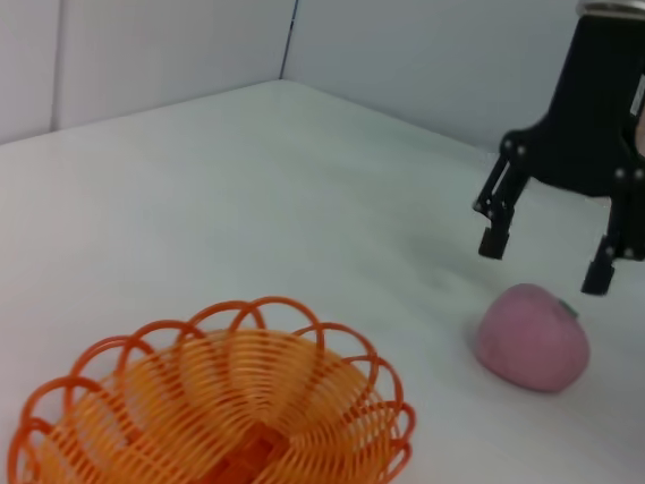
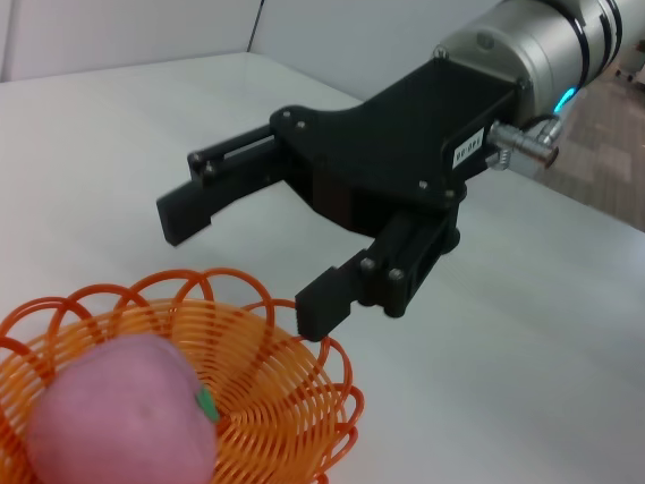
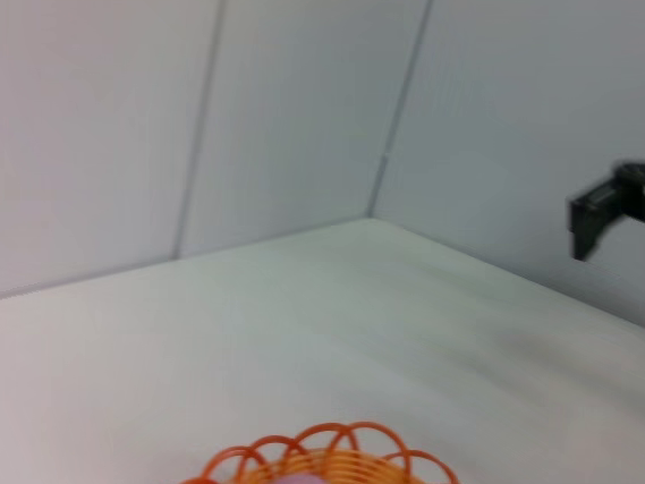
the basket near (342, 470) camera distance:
37 centimeters
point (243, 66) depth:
60 centimeters
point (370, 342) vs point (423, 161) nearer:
point (370, 342)
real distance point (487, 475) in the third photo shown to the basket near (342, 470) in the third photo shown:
12 centimeters
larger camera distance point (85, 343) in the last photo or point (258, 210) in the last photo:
point (258, 210) in the last photo
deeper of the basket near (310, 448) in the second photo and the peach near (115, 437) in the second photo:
the basket
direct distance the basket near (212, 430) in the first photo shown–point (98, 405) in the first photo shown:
5 centimeters
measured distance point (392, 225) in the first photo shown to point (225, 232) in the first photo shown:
15 centimeters
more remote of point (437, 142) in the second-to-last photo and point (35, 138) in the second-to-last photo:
point (35, 138) in the second-to-last photo
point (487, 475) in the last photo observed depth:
44 centimeters
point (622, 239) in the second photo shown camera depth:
71 centimeters
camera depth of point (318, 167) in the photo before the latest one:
23 centimeters
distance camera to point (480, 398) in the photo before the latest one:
37 centimeters
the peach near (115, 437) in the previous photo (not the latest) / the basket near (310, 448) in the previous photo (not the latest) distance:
9 centimeters
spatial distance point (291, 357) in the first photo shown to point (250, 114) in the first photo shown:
43 centimeters
